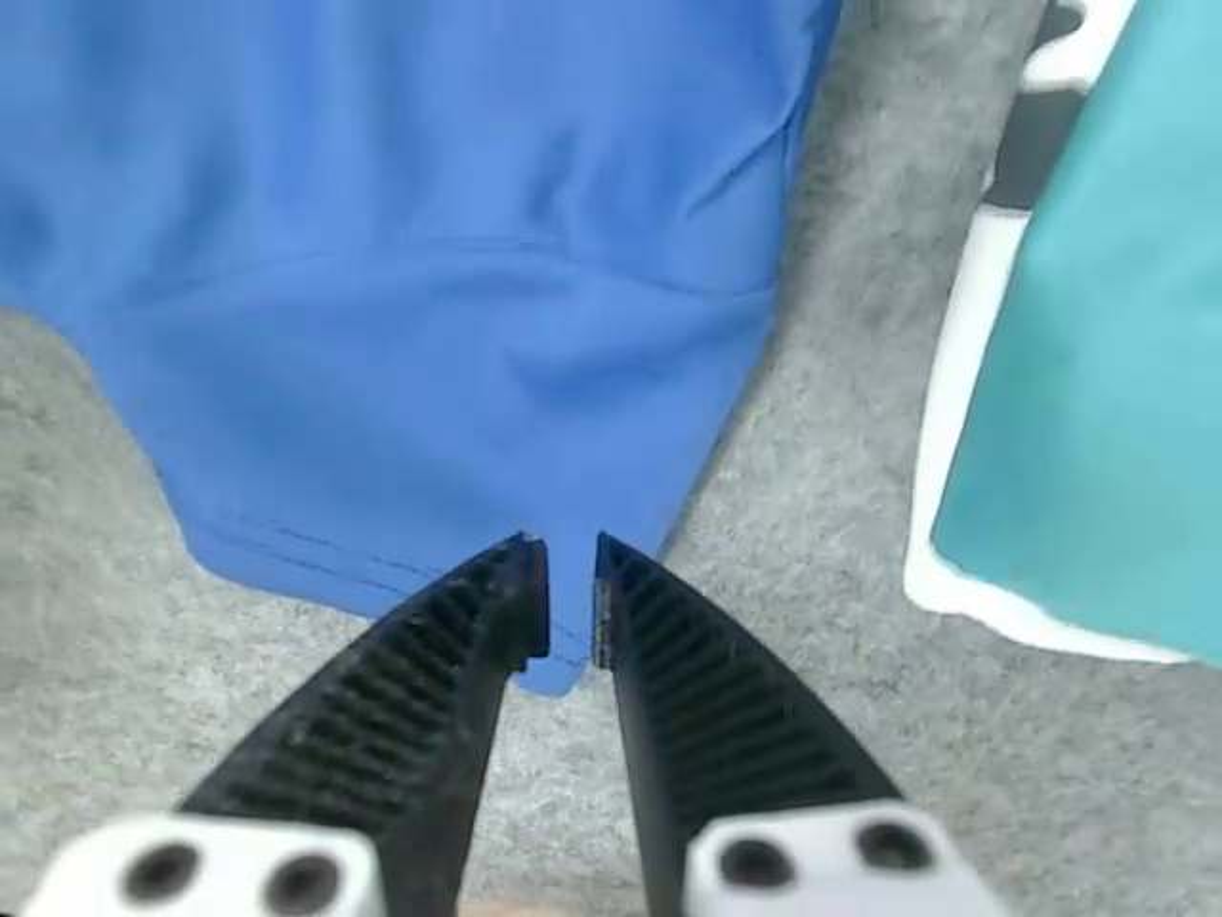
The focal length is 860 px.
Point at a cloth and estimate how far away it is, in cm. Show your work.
Location: (409, 276)
Endpoints: (75, 346), (760, 346)
Apparent size = 760 - 75 = 685 px
True size ~ 14.3 cm
Distance from the camera = focal length * true size / apparent size = 860 * 14.3 / 685 = 18.0 cm
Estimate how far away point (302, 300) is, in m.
0.179
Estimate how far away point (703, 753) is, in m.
0.091
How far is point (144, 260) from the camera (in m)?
0.177
